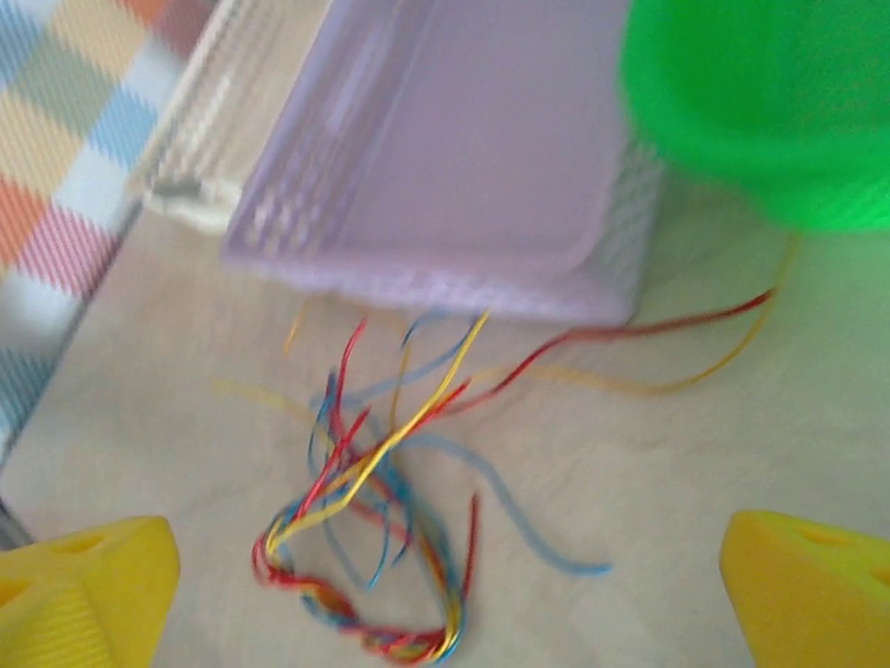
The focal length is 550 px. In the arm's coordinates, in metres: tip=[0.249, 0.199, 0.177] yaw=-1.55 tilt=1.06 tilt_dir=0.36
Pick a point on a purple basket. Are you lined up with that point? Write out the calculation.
Purple basket: pixel (445, 153)
Spot straight below the gripper: (661, 596)
Offset right in the image ≈ -0.089 m
Offset up in the image ≈ 0.290 m
Image right, in the arm's axes = (cos(yaw), sin(yaw)) = (cos(-1.55), sin(-1.55)) = (0.021, -1.000)
Image up, in the arm's axes = (-sin(yaw), cos(yaw)) = (1.000, 0.021)
Move = offset right · image right + offset up · image up = -0.089 · (0.021, -1.000) + 0.290 · (1.000, 0.021) = (0.288, 0.095) m
Goal = tip + move = (0.249, 0.199) + (0.288, 0.095) = (0.537, 0.294) m
Distance to move = √(0.288² + 0.095²) = 0.303 m
Lined up (within 0.02 m)? 0.303 ≥ 0.02, so no
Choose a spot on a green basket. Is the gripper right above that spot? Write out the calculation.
Green basket: pixel (765, 98)
Spot straight below the gripper: (661, 596)
Offset right in the image ≈ 0.096 m
Offset up in the image ≈ 0.214 m
Image right, in the arm's axes = (cos(yaw), sin(yaw)) = (cos(-1.55), sin(-1.55)) = (0.021, -1.000)
Image up, in the arm's axes = (-sin(yaw), cos(yaw)) = (1.000, 0.021)
Move = offset right · image right + offset up · image up = 0.096 · (0.021, -1.000) + 0.214 · (1.000, 0.021) = (0.216, -0.092) m
Goal = tip + move = (0.249, 0.199) + (0.216, -0.092) = (0.465, 0.107) m
Distance to move = √(0.216² + (-0.092)²) = 0.235 m
Lined up (within 0.02 m)? 0.235 ≥ 0.02, so no
